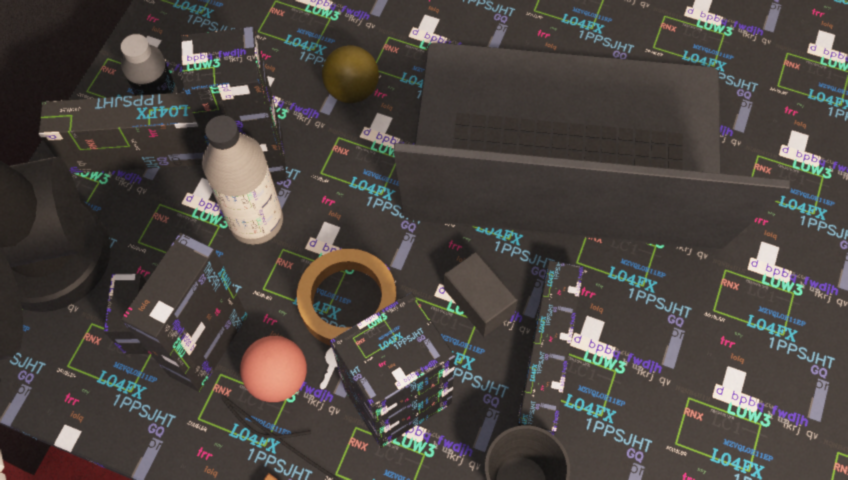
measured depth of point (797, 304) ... 103.7 centimeters.
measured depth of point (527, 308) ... 103.7 centimeters.
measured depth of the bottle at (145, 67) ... 107.7 centimeters.
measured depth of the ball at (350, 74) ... 109.3 centimeters.
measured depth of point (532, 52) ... 116.3 centimeters.
